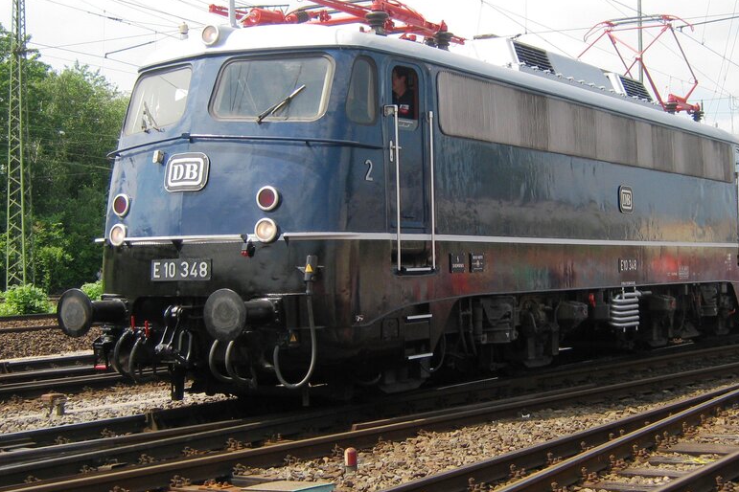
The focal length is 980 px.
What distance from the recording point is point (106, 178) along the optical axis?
5374cm

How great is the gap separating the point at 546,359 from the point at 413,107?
4.52 metres

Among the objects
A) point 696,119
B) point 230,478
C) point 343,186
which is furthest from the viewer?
point 696,119

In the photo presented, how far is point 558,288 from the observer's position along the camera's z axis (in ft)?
38.0

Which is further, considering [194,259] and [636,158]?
[636,158]

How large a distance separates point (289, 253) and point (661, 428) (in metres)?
3.63

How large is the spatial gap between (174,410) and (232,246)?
5.66ft

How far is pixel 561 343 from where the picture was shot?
1535 centimetres

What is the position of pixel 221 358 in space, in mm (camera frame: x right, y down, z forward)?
(-1263, 964, 8451)

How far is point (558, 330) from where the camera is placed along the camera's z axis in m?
12.2

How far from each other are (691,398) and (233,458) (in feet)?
18.2

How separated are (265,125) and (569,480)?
4.00 m

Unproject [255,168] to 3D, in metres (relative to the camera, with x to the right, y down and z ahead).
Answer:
(-0.99, -0.67, 8.56)

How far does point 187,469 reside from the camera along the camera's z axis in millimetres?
6888

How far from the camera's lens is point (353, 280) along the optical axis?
8481 mm

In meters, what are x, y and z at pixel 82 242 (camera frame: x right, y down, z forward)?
(-13.93, -0.17, 48.14)

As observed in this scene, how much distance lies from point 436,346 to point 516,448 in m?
2.29

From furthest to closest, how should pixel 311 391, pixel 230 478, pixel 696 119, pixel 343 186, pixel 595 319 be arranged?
pixel 696 119
pixel 595 319
pixel 311 391
pixel 343 186
pixel 230 478

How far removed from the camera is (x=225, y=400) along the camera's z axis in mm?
10130

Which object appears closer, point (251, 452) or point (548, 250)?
point (251, 452)

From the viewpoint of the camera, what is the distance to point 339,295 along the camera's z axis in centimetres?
836

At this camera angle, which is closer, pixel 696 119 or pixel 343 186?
pixel 343 186

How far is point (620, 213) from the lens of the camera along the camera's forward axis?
42.7 feet
